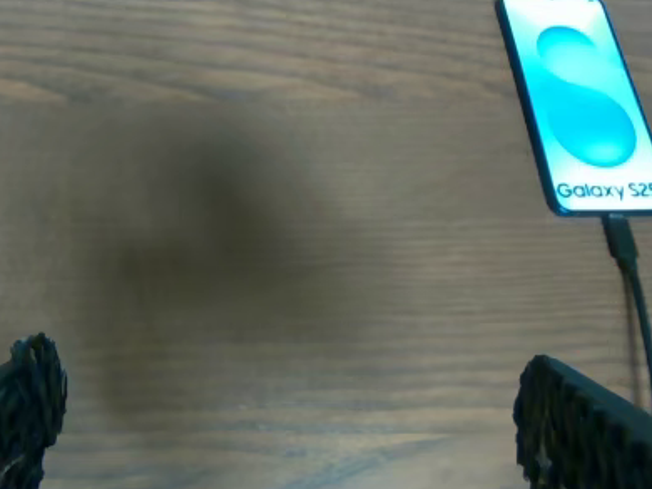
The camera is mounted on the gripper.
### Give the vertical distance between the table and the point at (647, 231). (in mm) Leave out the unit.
0

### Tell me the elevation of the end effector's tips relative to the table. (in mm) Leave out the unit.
155

